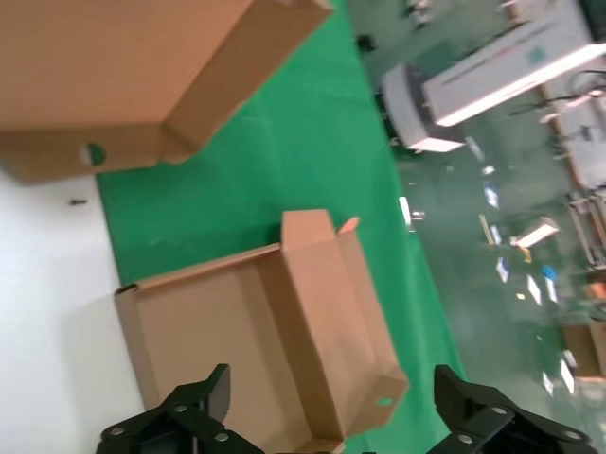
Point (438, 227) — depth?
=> Its depth is about 2.575 meters.
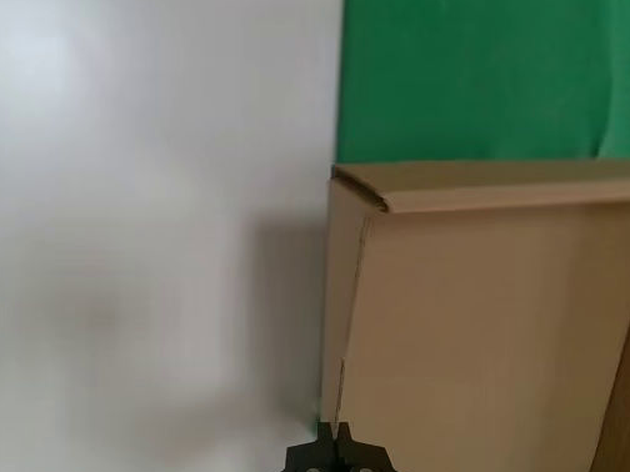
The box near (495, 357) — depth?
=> Its depth is about 0.277 meters.
